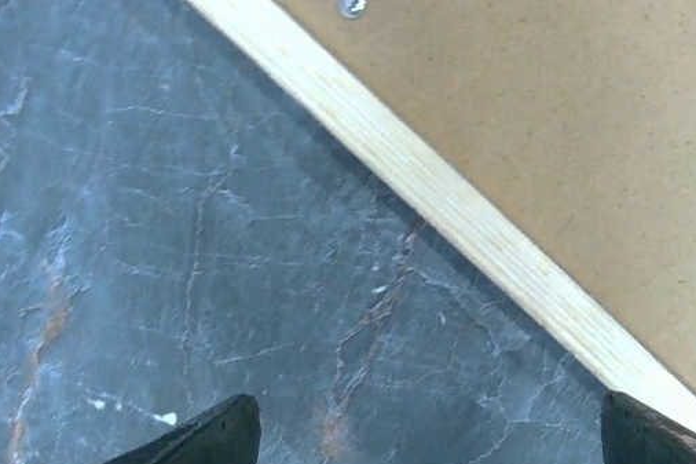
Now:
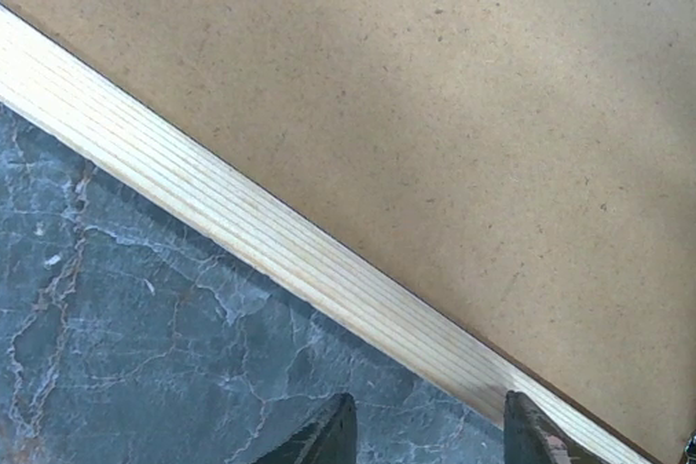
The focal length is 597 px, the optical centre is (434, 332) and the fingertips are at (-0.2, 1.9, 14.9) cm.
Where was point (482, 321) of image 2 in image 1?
out of view
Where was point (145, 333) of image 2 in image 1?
[431, 353]
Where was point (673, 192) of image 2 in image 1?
out of view
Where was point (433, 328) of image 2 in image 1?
[664, 385]
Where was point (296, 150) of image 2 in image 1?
[579, 231]
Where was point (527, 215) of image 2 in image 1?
out of view
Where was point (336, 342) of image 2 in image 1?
[576, 383]
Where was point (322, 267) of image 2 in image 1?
[587, 326]
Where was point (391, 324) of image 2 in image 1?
[632, 377]
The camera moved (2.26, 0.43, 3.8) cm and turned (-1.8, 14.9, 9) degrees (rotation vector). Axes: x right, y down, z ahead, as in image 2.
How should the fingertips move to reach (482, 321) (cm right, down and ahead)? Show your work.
In image 1: out of view, so can't triangulate
Estimated depth ≈ 15.4 cm
Right of the camera = (x − centre x) × depth ÷ focal length = (482 − 434) × 15.4 ÷ 597 = 1.2 cm
Down from the camera = (y − centre y) × depth ÷ focal length = (321 − 332) × 15.4 ÷ 597 = -0.3 cm
Offset = (right, down, depth) − fingertips = (1.2, -0.3, 15.4) − (-0.2, 1.9, 14.9) = (1.4, -2.2, 0.5) cm
Would closing now pinch that exact spot? no
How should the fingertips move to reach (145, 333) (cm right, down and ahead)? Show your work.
In image 1: (431, 353)
Lens distortion: small
Corrected for the turn = (431, 353) rotated by (1.8, -14.9, -9) degrees = (275, 347)
Shift in x = 275 − 145 = 130 px
Pixels from centre = 275 − 434 = -159 px
Depth = (focal length × move right − pixels from centre × move ahead) ÷ shift = (597 × 2.26 − (-159) × 3.8) ÷ 130 = (1349.22 − (-604.2)) ÷ 130 = 1953.42 ÷ 130 = 15.0 cm
Right of the camera = (x − centre x) × depth ÷ focal length = (145 − 434) × 15.0 ÷ 597 = -7.3 cm
Down from the camera = (y − centre y) × depth ÷ focal length = (333 − 332) × 15.0 ÷ 597 = 0.0 cm
Offset = (right, down, depth) − fingertips = (-7.3, 0.0, 15.0) − (-0.2, 1.9, 14.9) = (-7.1, -1.9, 0.1) cm
Would closing now pinch that exact spot? no
